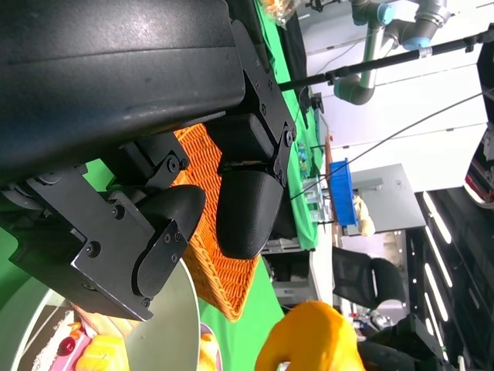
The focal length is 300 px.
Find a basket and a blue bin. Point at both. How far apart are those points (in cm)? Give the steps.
Basket: at (218, 285), depth ≈ 41.3 cm
Blue bin: at (340, 181), depth ≈ 118.5 cm
Difference across the image ≈ 42.1 cm
Depth difference = 118.5 − 41.3 = 77.2 cm
Straight-line distance = √(difference across the image² + depth difference²) = √(42.1² + 77.2²) = 87.9 cm
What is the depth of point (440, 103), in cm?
198.7
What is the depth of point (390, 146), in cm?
219.4
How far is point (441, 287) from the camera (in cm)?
521.2
